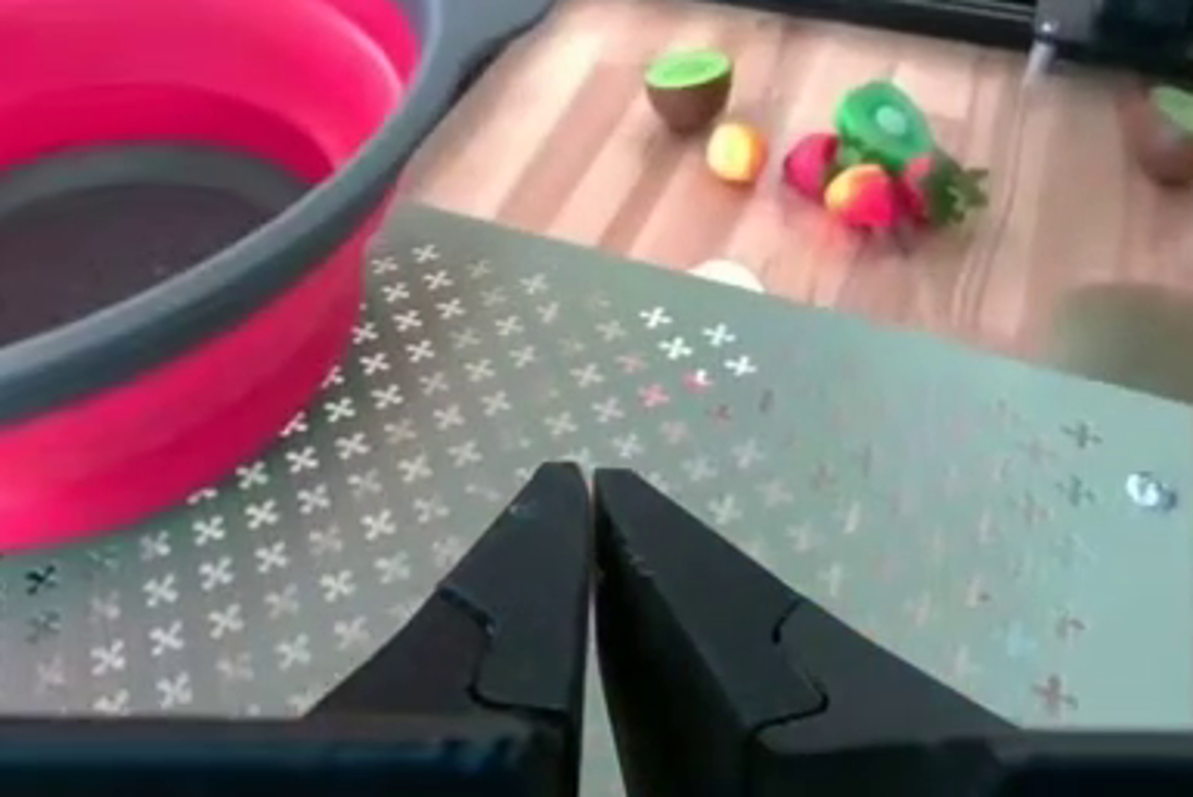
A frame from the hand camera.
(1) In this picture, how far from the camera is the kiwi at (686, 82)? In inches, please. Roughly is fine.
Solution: 21 inches
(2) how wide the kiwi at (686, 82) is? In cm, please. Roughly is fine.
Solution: 5 centimetres
